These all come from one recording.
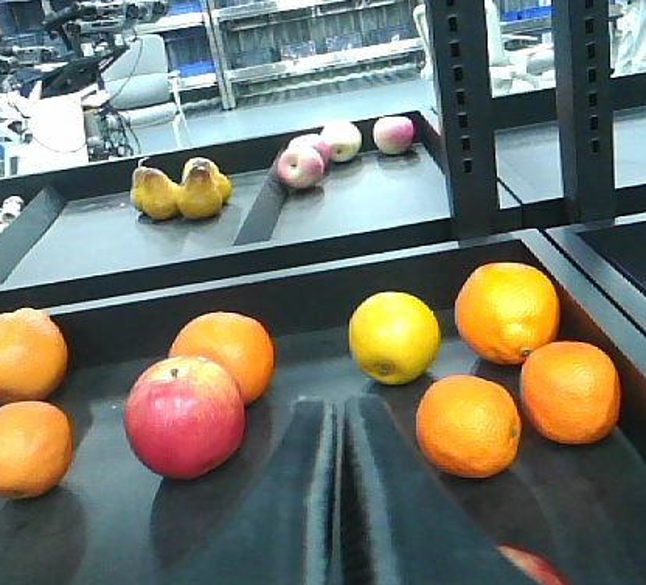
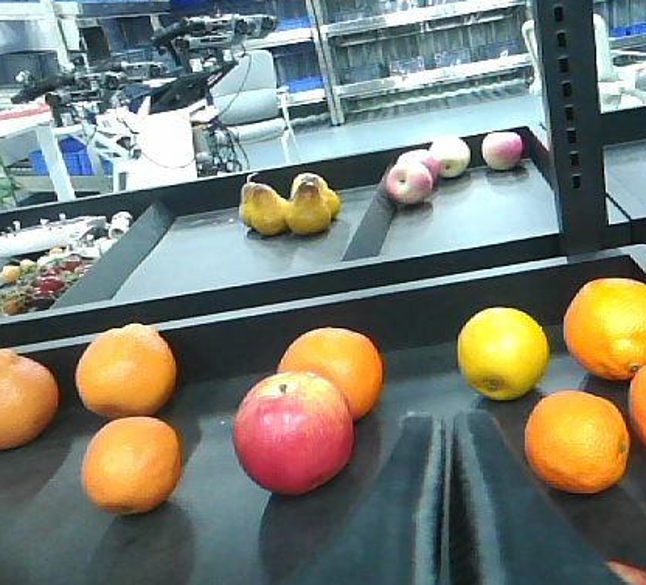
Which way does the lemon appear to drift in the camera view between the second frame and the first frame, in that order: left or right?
Left.
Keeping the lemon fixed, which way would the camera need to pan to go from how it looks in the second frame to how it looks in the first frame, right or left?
Right.
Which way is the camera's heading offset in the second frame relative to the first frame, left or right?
Left.
